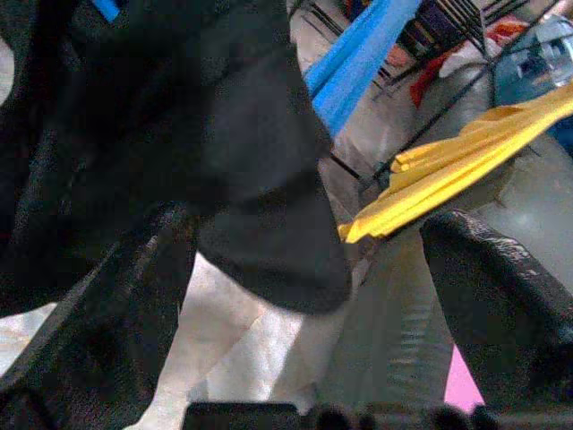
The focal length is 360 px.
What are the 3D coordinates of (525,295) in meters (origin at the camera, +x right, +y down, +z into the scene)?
(0.043, 0.015, 0.065)

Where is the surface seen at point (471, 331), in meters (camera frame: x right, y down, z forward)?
(0.042, 0.027, 0.081)

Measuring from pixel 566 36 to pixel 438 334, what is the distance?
37.75 inches

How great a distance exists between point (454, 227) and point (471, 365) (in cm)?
3.2

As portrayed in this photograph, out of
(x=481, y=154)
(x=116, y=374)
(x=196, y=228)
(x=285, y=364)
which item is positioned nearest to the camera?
(x=116, y=374)

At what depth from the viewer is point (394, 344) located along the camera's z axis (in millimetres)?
652

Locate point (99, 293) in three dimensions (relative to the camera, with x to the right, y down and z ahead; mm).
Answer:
(-32, 14, 62)

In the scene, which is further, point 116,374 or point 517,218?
point 517,218

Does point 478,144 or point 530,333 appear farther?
point 478,144

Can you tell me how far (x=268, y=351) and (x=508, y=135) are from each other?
65.9 cm

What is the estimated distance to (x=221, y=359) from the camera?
780 mm

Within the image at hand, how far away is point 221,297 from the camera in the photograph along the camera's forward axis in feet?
2.725

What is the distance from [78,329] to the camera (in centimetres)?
5.7

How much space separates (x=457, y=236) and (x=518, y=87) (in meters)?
1.190

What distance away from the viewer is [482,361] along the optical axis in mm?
78

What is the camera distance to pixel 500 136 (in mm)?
617

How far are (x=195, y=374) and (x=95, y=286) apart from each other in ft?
2.509

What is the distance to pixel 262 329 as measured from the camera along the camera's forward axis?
33.58 inches

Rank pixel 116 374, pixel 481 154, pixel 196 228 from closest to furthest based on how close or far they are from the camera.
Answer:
pixel 116 374 < pixel 196 228 < pixel 481 154

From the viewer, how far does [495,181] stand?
2.502 ft

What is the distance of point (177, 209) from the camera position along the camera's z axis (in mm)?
93

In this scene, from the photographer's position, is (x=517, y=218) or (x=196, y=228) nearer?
(x=196, y=228)

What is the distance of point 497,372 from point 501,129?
2.186 ft
